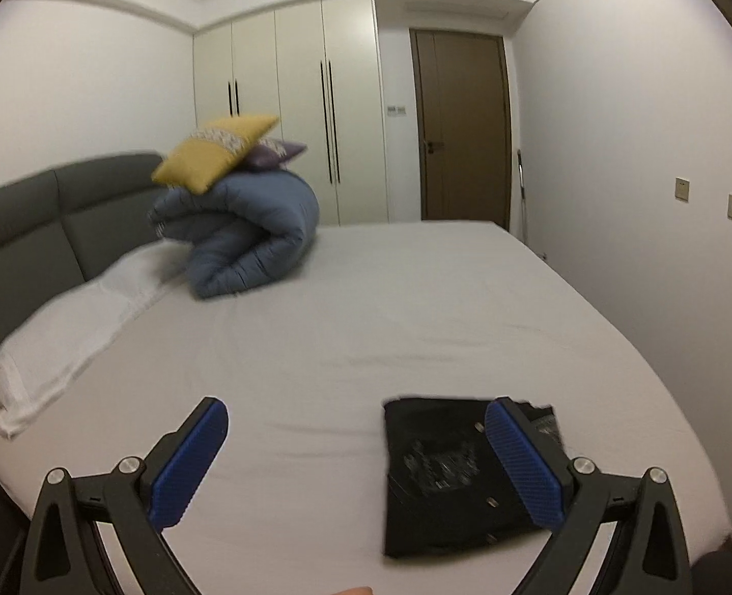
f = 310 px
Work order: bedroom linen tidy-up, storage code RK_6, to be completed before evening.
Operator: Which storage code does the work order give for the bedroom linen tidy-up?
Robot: RK_6
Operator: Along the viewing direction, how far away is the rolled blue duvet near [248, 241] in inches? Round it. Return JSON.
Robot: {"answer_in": 42}
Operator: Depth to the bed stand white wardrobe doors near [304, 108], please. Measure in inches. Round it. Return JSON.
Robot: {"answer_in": 96}
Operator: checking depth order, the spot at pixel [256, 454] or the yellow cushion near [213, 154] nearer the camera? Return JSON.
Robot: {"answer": "spot at pixel [256, 454]"}
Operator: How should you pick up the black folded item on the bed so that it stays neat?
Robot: Grip all the layers gently together
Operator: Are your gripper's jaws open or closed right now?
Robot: Your gripper is open, with its two jaws spread wide apart.
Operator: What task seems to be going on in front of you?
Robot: It looks like clothing is being folded on a bed.
